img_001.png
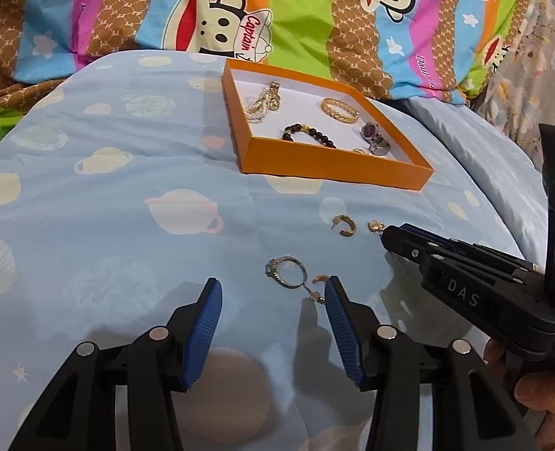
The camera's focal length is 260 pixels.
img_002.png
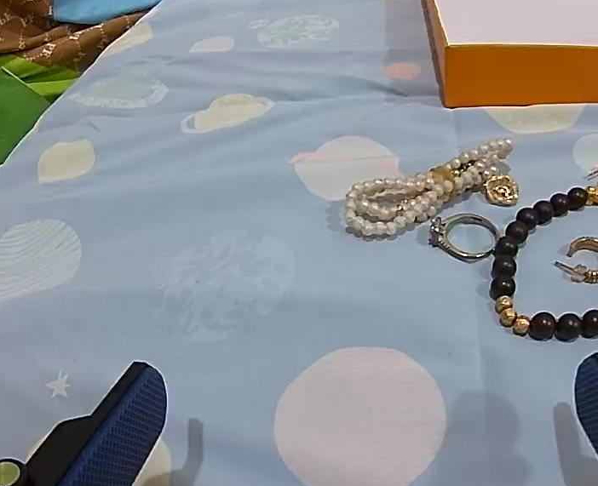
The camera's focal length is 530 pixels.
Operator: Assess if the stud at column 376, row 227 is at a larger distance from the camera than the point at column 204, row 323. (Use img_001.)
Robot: yes
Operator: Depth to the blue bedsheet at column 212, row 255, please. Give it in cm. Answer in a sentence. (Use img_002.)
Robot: From the lens, the blue bedsheet at column 212, row 255 is about 19.1 centimetres away.
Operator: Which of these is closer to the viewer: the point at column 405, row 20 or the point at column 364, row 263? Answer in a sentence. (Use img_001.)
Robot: In the depth comparison of the point at column 405, row 20 and the point at column 364, row 263, the closer one is the point at column 364, row 263.
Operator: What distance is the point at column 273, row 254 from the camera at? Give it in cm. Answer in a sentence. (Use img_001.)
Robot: The distance from the camera to the point at column 273, row 254 is 15.7 centimetres.
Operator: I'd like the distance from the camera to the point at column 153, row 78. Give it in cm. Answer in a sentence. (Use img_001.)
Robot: Judging by eye, the point at column 153, row 78 is 26.3 centimetres from the camera.
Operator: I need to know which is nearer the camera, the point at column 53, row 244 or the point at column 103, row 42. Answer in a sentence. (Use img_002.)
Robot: Comparing the point at column 53, row 244 with the point at column 103, row 42, the nearer to the camera is the point at column 53, row 244.
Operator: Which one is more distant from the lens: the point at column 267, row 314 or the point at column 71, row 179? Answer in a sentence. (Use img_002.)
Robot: Of the point at column 267, row 314 and the point at column 71, row 179, the one with the larger depth is the point at column 71, row 179.
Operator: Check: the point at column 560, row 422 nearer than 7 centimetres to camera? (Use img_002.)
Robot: no
